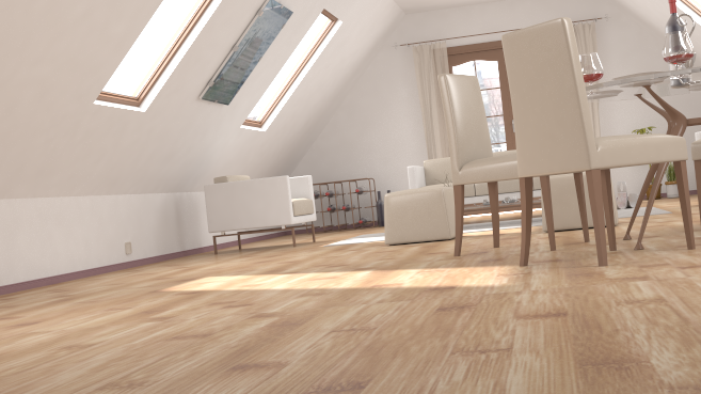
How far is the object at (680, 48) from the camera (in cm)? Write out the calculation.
Edge pixels: (678, 31), (678, 69)
Actual size ≈ 17.2 cm
Size in the image = 69 − 31 = 38 px
Focal length ≈ 950 px
Distance from the camera = focal length × actual size ÷ size in the image = 950 × 17.2 ÷ 38 = 430.0 cm
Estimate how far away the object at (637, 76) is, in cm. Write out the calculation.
Edge pixels: (613, 78), (665, 76)
Actual size ≈ 23.8 cm
Size in the image = √((665 − 613)² + (78 − 76)²) = 52 px
Distance from the camera = focal length × actual size ÷ size in the image = 950 × 23.8 ÷ 52 = 434.8 cm
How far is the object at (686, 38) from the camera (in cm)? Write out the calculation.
Edge pixels: (688, 14), (682, 68)
Actual size ≈ 26.6 cm
Size in the image = √((688 − 682)² + (68 − 14)²) = 54 px
Distance from the camera = focal length × actual size ÷ size in the image = 950 × 26.6 ÷ 54 = 468.0 cm
